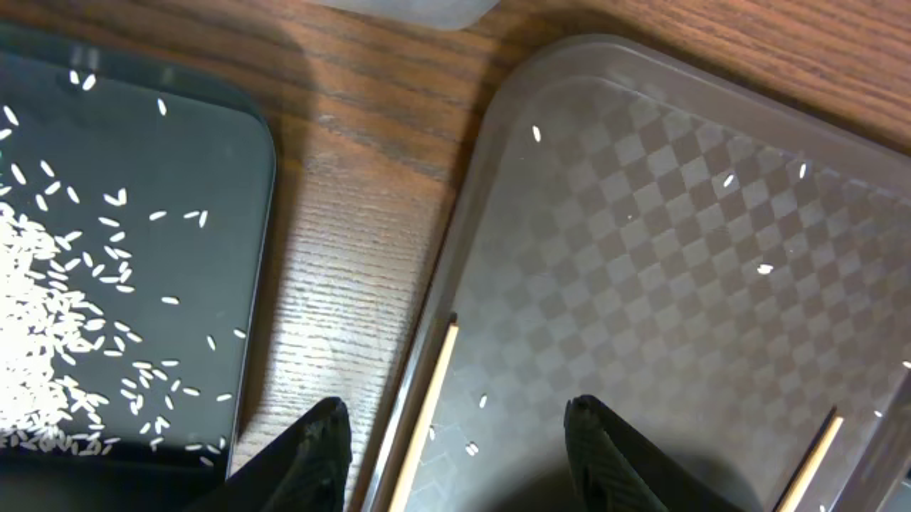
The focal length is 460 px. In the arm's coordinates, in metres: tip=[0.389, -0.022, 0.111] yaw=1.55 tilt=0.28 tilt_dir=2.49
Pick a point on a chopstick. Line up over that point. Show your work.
Chopstick: at (419, 434)
Where the gripper would land: (412, 271)
Offset right in the picture ≈ 0.002 m
Offset up in the picture ≈ -0.083 m
Picture right, in the arm's axes = (cos(yaw), sin(yaw)) = (cos(1.55), sin(1.55)) = (0.021, 1.000)
Picture up, in the arm's axes = (-sin(yaw), cos(yaw)) = (-1.000, 0.021)
Move = offset right × picture right + offset up × picture up = 0.002 × (0.021, 1.000) + (-0.083) × (-1.000, 0.021) = (0.083, 0.000) m
Target = tip + move = (0.389, -0.022) + (0.083, 0.000) = (0.472, -0.022) m
Distance to move = √(0.083² + 0.000²) = 0.083 m
Lined up already (within 0.02 m)? 0.083 ≥ 0.02, so no
